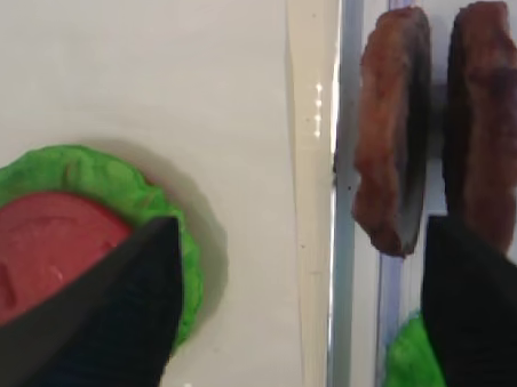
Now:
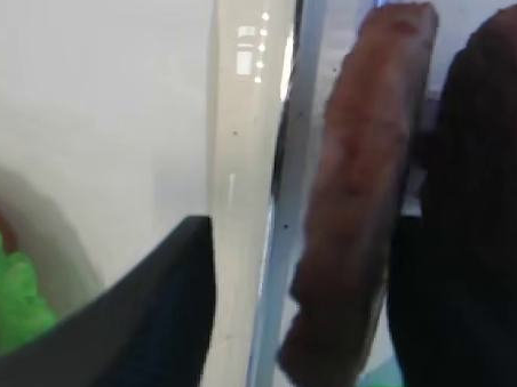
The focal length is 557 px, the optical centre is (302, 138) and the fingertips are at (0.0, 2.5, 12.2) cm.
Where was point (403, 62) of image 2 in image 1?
[401, 29]
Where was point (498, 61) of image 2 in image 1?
[457, 36]
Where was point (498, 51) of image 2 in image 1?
[457, 32]
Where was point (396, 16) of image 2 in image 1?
[398, 11]
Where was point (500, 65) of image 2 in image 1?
[457, 39]
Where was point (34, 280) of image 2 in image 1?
[184, 224]
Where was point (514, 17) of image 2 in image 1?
[466, 10]
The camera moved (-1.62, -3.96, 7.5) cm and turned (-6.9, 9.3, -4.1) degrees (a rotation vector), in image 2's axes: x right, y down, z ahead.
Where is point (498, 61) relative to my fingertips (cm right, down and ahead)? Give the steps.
Same point in image 1: (457, 36)
Lens distortion: small
Without the rotation = (457, 36) rotated by (6.9, -9.3, 4.1) degrees = (375, -23)
Disparity in x = 375 - 498 = -123 px
Pixels from centre = 375 - 302 = 73 px
Depth = (focal length * move right - pixels from centre * move ahead) / disparity = (557 * (-1.62) - 73 * 7.5) / (-123) = (-902.34 - 547.5) / (-123) = -1449.84 / (-123) = 11.8 cm
Right of the camera = (x - centre x) * depth / focal length = (498 - 302) * 11.8 / 557 = 4.2 cm
Down from the camera = (y - centre y) * depth / focal length = (61 - 138) * 11.8 / 557 = -1.6 cm
Offset = (right, down, depth) - fingertips = (4.2, -1.6, 11.8) - (0.0, 2.5, 12.2) = (4.2, -4.1, -0.4) cm
Between the fingers? no
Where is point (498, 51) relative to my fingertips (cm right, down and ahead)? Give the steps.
Same point in image 1: (457, 32)
Lens distortion: small
Without the rotation = (457, 32) rotated by (6.9, -9.3, 4.1) degrees = (376, -27)
Disparity in x = 376 - 498 = -122 px
Pixels from centre = 376 - 302 = 74 px
Depth = (focal length * move right - pixels from centre * move ahead) / disparity = (557 * (-1.62) - 74 * 7.5) / (-122) = (-902.34 - 555) / (-122) = -1457.34 / (-122) = 11.9 cm
Right of the camera = (x - centre x) * depth / focal length = (498 - 302) * 11.9 / 557 = 4.2 cm
Down from the camera = (y - centre y) * depth / focal length = (51 - 138) * 11.9 / 557 = -1.9 cm
Offset = (right, down, depth) - fingertips = (4.2, -1.9, 11.9) - (0.0, 2.5, 12.2) = (4.2, -4.4, -0.3) cm
Between the fingers? no
